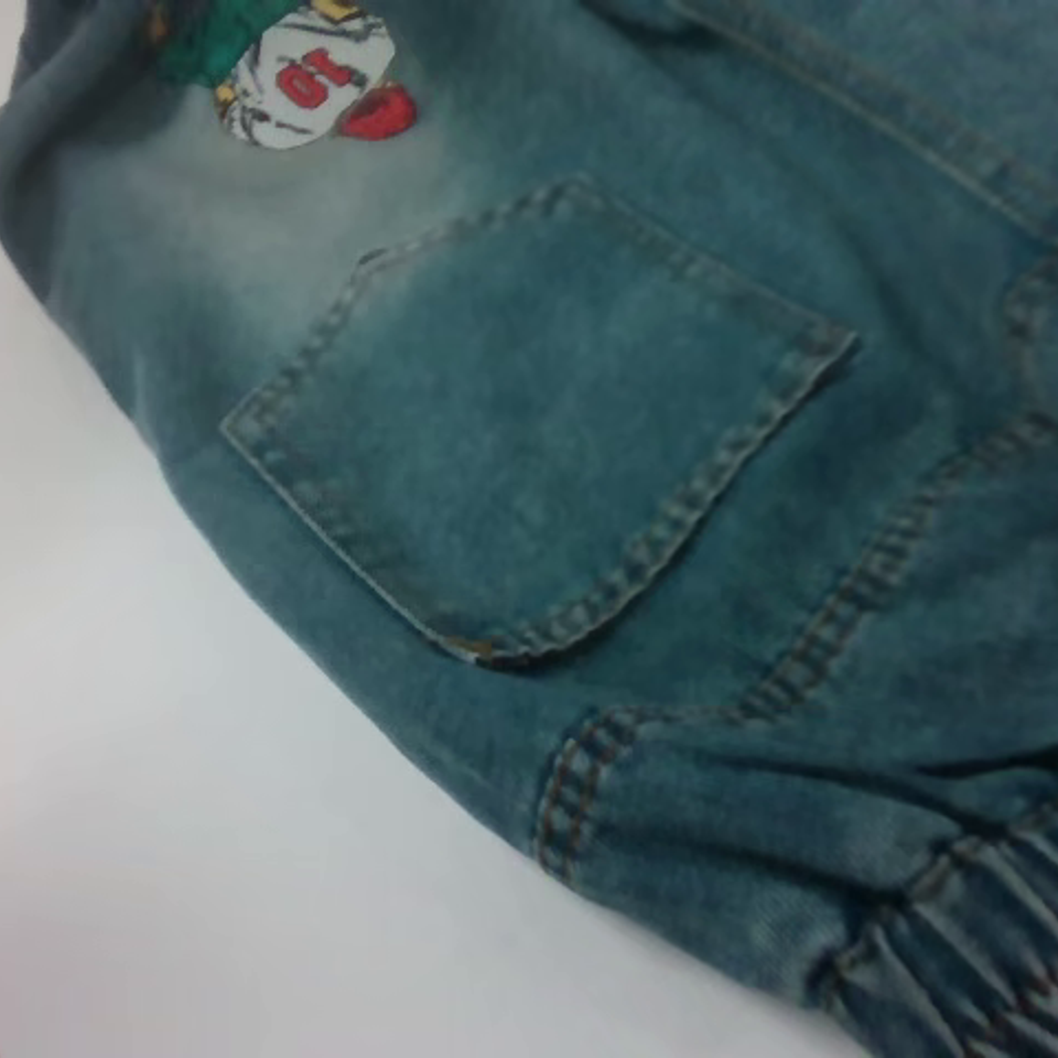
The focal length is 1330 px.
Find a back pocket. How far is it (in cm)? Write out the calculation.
Position in the image: (532, 391)
Edges: (368, 583), (668, 234)
Apparent span = √((668 − 368)² + (583 − 234)²) = 460 px
Actual span ≈ 11.5 cm
Depth = focal length × actual span ÷ apparent span = 1330 × 11.5 ÷ 460 = 33.2 cm
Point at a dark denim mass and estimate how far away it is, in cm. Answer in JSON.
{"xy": [743, 430], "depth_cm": 29.4}
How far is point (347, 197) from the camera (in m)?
0.39
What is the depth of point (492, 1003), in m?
0.25
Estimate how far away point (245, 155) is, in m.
0.42
